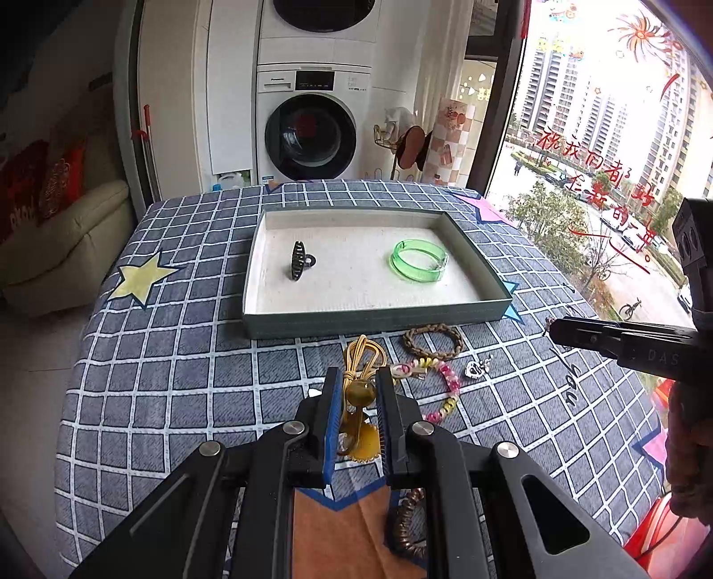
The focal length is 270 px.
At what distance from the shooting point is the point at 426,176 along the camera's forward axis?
3.834 feet

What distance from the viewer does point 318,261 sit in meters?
0.34

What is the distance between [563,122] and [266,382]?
4.221ft

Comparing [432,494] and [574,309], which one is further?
[574,309]

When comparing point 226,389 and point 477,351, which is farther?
point 477,351

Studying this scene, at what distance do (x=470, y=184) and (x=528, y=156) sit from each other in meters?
0.37

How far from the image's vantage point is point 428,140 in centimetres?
113.8

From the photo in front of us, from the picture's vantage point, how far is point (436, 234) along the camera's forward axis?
42.8cm

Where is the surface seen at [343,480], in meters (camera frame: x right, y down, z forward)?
(-0.012, 0.129, 0.173)

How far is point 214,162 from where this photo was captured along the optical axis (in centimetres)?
121.2

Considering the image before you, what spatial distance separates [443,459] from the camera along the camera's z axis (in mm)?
63

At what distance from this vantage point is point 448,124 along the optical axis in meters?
0.95

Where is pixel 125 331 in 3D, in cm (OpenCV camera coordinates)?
(-26.9, 3.1, 23.0)

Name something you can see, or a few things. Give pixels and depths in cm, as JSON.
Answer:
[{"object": "tray", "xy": [374, 319], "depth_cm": 25.8}, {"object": "bench", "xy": [178, 356], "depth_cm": 22.4}]

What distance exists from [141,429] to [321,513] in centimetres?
16.9

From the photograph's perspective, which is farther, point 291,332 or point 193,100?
point 193,100

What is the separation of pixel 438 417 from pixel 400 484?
16.0 cm

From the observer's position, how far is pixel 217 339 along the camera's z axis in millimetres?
246
